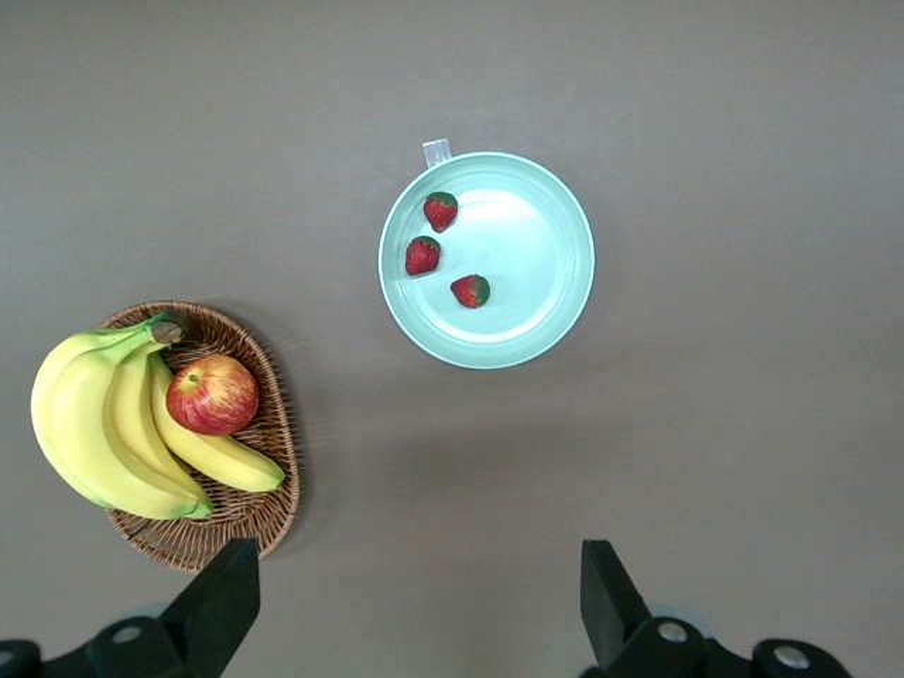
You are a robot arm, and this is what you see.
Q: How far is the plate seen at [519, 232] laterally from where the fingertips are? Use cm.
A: Looks like 6.9 cm right.
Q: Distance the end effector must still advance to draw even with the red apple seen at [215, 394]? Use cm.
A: 32.0 cm or so.
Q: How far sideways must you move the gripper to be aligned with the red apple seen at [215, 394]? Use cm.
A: Something like 20.4 cm left.
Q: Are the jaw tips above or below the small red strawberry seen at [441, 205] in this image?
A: In the image, the jaw tips are below the small red strawberry seen at [441, 205].
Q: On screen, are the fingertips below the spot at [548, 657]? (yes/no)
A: No.
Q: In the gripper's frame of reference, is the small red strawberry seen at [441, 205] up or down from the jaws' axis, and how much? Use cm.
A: You'd move 15.9 cm up.
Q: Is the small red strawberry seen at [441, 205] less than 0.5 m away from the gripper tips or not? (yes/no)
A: yes
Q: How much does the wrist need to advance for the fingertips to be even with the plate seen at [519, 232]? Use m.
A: Approximately 0.366 m.
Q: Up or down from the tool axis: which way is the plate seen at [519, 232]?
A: Shift up.
